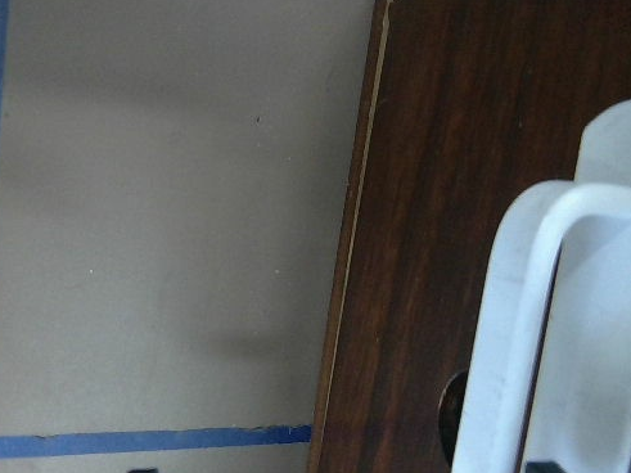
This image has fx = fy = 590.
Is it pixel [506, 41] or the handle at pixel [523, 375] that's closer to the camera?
From the camera's viewpoint, the closer of pixel [506, 41] and the handle at pixel [523, 375] is the handle at pixel [523, 375].
